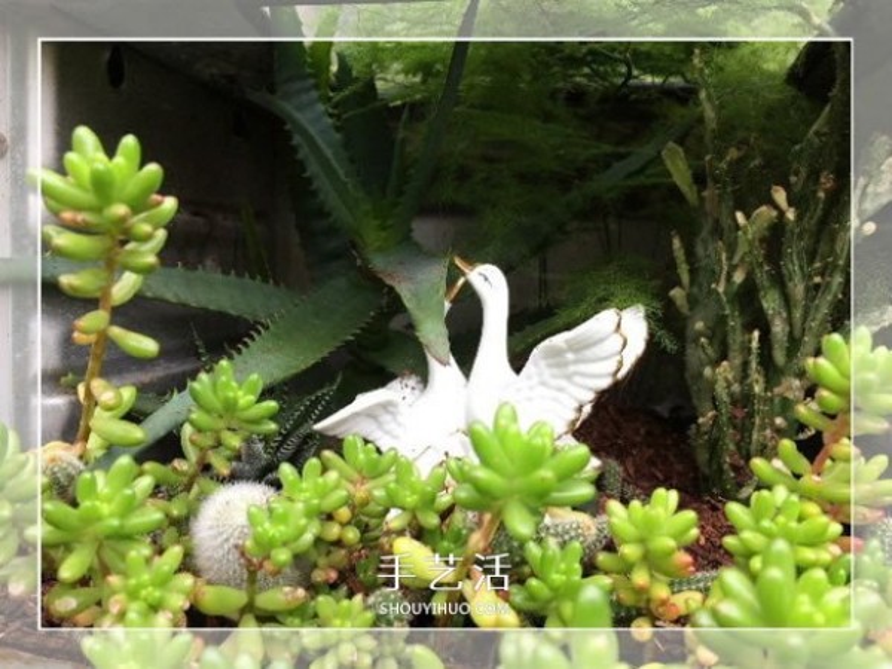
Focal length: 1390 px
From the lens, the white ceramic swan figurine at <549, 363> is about 52.6 cm away.
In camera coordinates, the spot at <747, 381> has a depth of 58.6 cm.
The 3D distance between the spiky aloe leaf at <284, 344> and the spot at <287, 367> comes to 1.2 cm.
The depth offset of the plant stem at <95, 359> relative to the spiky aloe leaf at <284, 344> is -7.9 cm.
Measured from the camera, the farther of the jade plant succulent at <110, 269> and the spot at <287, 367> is the spot at <287, 367>.
